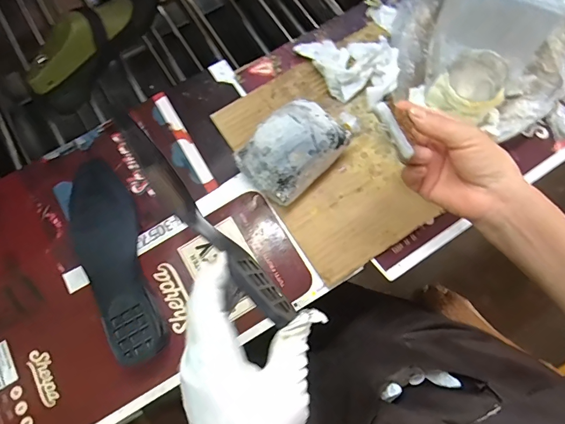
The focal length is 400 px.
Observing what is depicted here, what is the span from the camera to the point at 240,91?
20.32 inches

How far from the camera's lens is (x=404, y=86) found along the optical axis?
19.88 inches

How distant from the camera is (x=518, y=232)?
334 mm

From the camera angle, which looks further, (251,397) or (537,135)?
(537,135)

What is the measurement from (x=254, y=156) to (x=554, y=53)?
396 mm

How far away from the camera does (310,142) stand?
414 millimetres

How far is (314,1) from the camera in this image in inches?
34.57

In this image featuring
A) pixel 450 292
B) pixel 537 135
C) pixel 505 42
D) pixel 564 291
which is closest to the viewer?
pixel 564 291

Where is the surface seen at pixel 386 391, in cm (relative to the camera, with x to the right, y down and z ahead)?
(10.2, 17.6, 38.8)

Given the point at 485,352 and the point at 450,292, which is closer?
the point at 485,352

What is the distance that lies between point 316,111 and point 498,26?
0.687 ft

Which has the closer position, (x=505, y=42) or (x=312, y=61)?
(x=505, y=42)

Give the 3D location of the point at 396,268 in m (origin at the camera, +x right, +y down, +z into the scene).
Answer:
(0.126, 0.062, 0.435)

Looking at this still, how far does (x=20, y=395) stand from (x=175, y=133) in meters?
0.34

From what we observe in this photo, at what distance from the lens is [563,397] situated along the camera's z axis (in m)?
0.26

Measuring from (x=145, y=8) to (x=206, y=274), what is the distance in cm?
51.0

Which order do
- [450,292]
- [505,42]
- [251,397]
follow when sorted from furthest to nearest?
[450,292] → [505,42] → [251,397]

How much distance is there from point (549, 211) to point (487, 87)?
193mm

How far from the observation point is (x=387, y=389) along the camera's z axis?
1.273 ft

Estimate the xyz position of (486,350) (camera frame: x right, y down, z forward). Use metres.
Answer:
(0.228, 0.155, 0.443)

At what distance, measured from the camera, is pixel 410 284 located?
1020 mm

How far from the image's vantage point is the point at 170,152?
49.5cm

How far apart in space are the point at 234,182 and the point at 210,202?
3.7 cm
